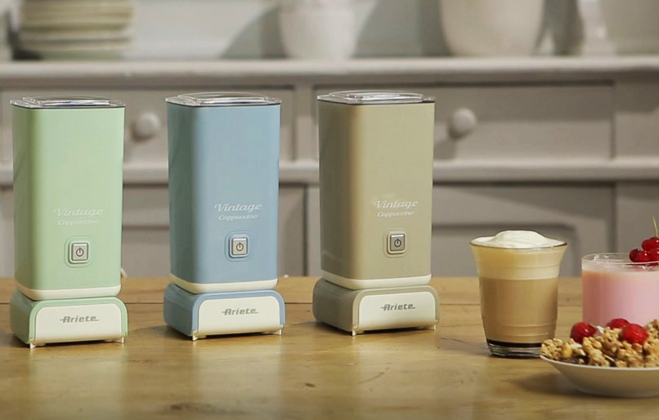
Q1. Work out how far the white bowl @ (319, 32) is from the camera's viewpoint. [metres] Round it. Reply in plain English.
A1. Along the camera's viewing axis, the white bowl @ (319, 32) is 2.51 m out.

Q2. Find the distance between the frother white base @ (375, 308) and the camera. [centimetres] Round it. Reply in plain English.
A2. From the viewpoint of this photo, the frother white base @ (375, 308) is 157 cm away.

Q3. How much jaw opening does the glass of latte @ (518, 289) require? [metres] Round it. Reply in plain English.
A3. The breadth of the glass of latte @ (518, 289) is about 0.07 m.

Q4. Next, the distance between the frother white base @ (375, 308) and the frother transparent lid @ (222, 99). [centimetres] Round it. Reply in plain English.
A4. The Euclidean distance from the frother white base @ (375, 308) to the frother transparent lid @ (222, 99) measures 24 cm.

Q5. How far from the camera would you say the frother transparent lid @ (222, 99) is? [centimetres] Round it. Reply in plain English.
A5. The camera is separated from the frother transparent lid @ (222, 99) by 154 cm.

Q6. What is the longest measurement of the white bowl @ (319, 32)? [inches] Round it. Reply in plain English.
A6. The physical length of the white bowl @ (319, 32) comes to roughly 4 in.

